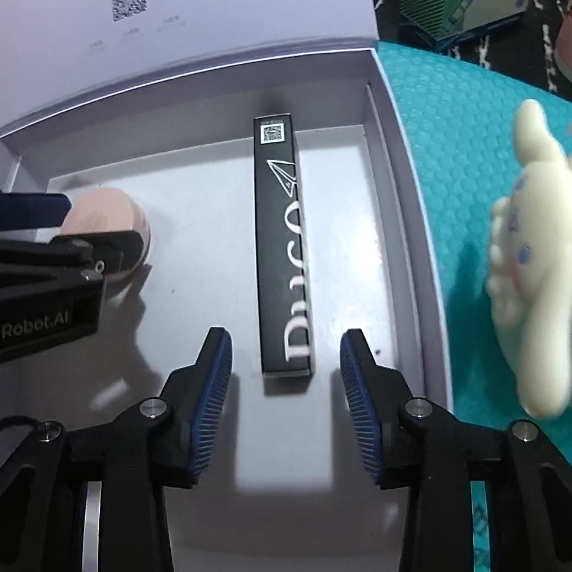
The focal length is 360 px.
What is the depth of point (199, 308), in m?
0.17
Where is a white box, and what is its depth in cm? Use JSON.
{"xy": [285, 516], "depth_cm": 12.8}
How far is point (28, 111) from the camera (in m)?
0.16
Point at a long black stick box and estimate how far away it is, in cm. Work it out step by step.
Position in the image: (278, 218)
Edges: (256, 247), (303, 244)
Span in the image = sqrt((303 - 256)^2 + (247 - 244)^2) = 47 px
True span ≈ 1.9 cm
Depth = focal length * true span / span in the image = 360 * 1.9 / 47 = 14.6 cm
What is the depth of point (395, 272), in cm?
14.9
